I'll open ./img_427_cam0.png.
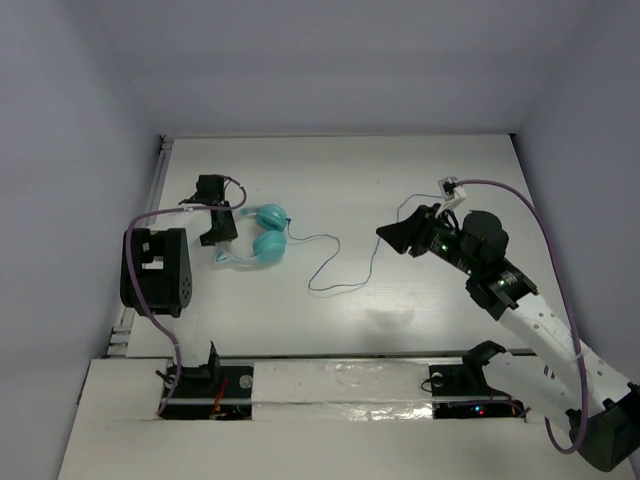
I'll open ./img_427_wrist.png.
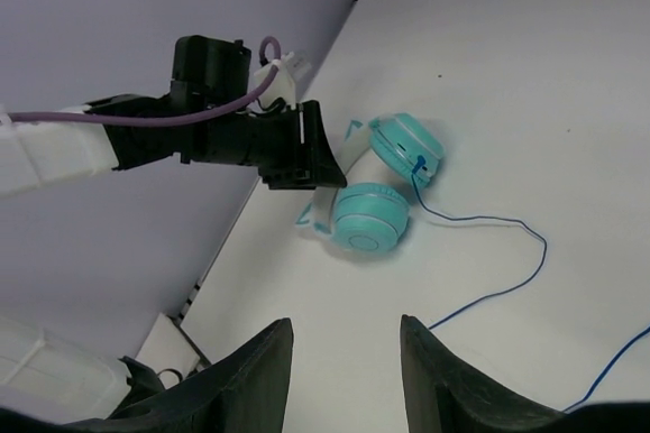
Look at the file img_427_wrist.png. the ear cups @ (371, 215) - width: 8.3cm.
